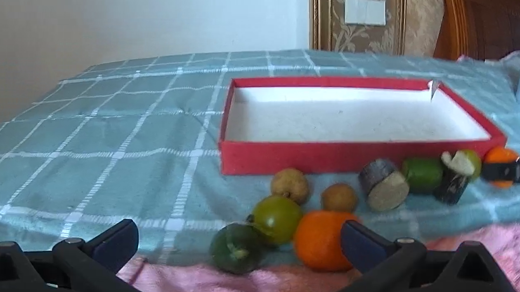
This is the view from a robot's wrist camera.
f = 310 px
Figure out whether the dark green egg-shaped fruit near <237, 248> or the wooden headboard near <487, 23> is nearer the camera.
dark green egg-shaped fruit
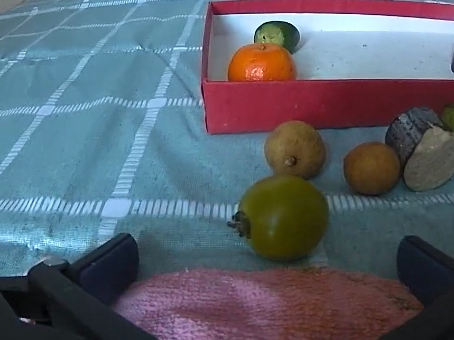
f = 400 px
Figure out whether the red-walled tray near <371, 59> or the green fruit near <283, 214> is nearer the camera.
green fruit
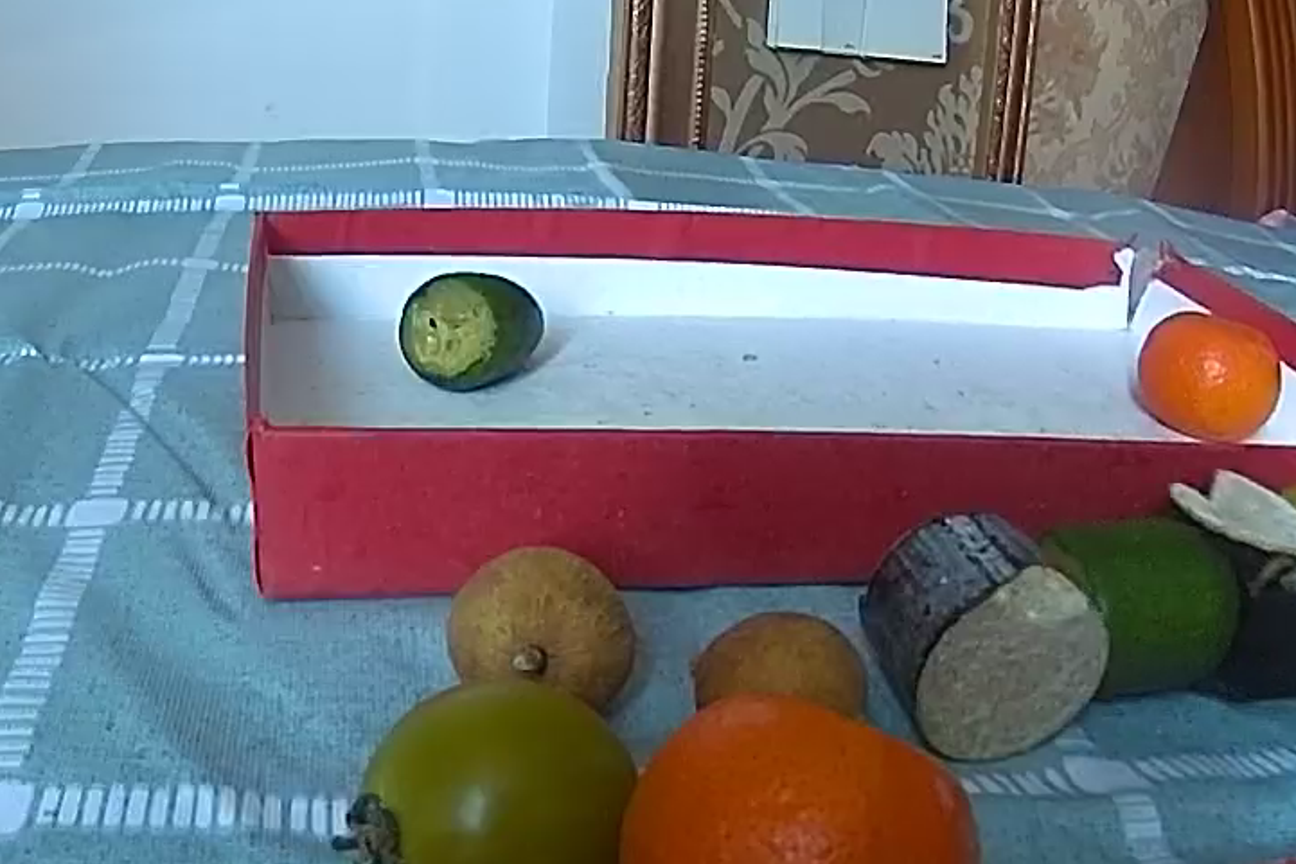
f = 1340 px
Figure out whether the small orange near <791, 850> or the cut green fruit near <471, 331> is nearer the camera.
small orange
